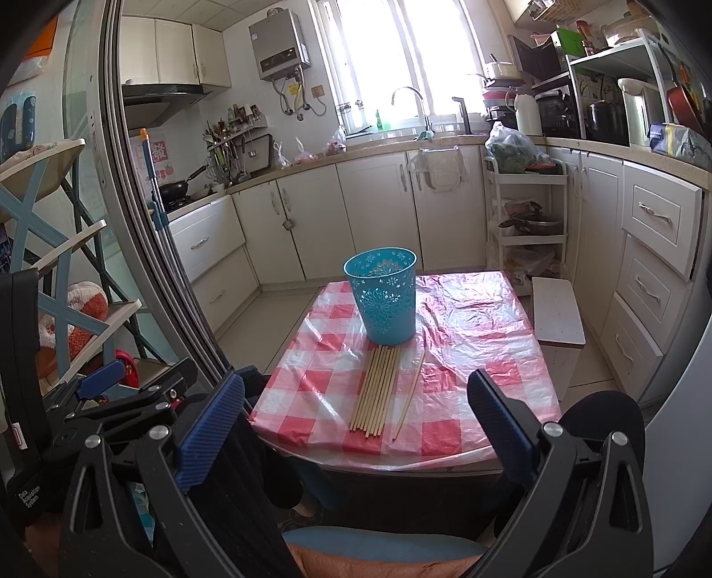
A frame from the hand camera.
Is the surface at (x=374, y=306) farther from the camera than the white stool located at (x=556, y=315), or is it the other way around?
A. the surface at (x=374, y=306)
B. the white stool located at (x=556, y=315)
B

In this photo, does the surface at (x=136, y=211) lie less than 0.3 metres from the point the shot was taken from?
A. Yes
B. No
B

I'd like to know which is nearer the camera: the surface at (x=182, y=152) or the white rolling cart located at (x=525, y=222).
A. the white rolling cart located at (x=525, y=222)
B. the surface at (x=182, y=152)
A

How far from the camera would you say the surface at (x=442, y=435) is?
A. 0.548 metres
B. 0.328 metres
B

